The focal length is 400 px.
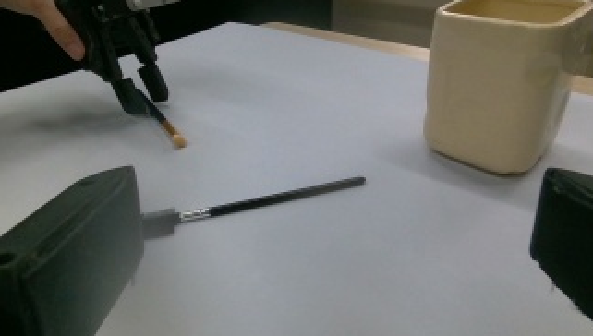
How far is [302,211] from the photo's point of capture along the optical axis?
0.911ft

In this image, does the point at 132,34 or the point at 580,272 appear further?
the point at 132,34

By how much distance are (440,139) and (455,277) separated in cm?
12.0

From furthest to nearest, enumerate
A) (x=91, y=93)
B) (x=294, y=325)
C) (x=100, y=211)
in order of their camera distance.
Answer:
1. (x=91, y=93)
2. (x=294, y=325)
3. (x=100, y=211)

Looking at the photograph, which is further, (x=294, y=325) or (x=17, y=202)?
(x=17, y=202)

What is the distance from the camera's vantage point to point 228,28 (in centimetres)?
68.8

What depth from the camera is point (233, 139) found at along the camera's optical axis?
369mm

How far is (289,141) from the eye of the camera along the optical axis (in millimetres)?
357

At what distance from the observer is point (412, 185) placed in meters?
0.292

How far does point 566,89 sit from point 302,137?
20.3 centimetres

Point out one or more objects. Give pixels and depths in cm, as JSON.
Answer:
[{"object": "brush", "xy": [159, 117], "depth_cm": 40.2}, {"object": "thin black stick", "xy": [278, 200], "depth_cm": 28.9}]

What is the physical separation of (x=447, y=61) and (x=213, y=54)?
38.8 centimetres

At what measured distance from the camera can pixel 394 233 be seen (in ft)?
0.830

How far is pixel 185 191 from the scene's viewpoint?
30.9cm

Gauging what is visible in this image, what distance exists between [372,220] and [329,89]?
215 mm

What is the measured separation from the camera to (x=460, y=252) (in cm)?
23.7

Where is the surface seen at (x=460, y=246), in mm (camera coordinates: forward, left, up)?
(240, -98, -47)

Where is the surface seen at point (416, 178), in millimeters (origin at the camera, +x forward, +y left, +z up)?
(298, -89, -7)
